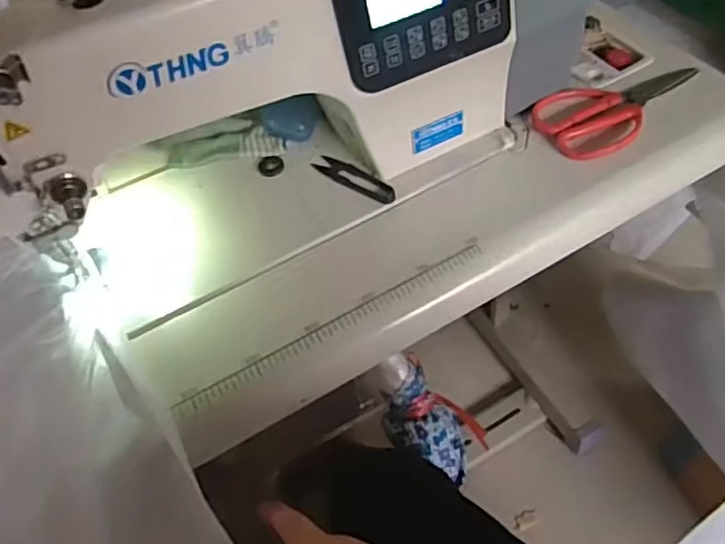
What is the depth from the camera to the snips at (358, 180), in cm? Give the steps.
Edges: (313, 162), (395, 200)
Real span across the view ≈ 8.6 cm
Span in the image = √((395 - 313)² + (200 - 162)²) = 90 px
Focal length ≈ 650 px
Depth = focal length · real span / span in the image = 650 · 8.6 / 90 = 62.1 cm
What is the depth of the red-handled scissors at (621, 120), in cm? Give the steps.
Edges: (534, 104), (696, 75)
Real span across the view ≈ 16.3 cm
Span in the image = √((696 - 534)² + (104 - 75)²) = 165 px
Depth = focal length · real span / span in the image = 650 · 16.3 / 165 = 64.2 cm
